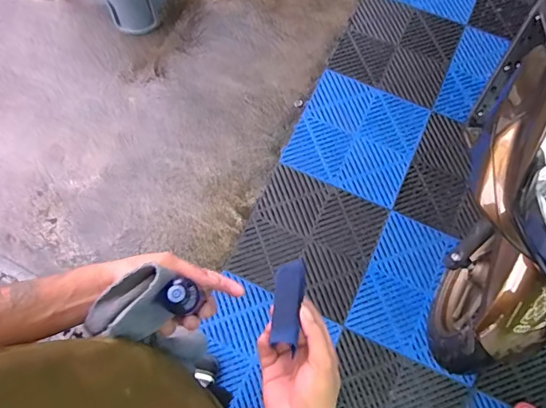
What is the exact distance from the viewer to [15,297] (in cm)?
42.1

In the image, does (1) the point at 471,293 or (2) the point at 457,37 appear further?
(2) the point at 457,37

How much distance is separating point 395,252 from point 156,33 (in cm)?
113.6

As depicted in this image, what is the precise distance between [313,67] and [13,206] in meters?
1.096

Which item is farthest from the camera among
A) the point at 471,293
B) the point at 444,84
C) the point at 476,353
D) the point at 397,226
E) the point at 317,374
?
the point at 444,84

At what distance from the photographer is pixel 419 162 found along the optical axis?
146.6cm

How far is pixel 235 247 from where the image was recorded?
138.1cm

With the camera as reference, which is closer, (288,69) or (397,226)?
(397,226)

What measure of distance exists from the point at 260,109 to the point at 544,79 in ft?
3.168

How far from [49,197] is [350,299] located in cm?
100.8

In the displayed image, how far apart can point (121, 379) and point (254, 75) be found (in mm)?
1375

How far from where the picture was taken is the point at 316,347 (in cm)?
43.1

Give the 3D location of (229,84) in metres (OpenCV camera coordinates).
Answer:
(-0.151, -0.418, 1.571)

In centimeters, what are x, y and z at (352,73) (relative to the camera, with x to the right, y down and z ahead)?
(28.6, -47.1, 162.8)

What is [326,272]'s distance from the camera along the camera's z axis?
1.360 meters

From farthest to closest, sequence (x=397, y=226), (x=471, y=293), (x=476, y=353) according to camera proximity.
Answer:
(x=397, y=226)
(x=471, y=293)
(x=476, y=353)

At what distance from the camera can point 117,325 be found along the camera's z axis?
397 mm

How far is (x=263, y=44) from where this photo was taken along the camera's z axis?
1619mm

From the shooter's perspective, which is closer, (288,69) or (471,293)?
(471,293)

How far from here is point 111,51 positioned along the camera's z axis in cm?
163.7

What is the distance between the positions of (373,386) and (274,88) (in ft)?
3.290

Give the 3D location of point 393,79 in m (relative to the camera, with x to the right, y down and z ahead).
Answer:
(0.421, -0.438, 1.582)

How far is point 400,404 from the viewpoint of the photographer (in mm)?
1244
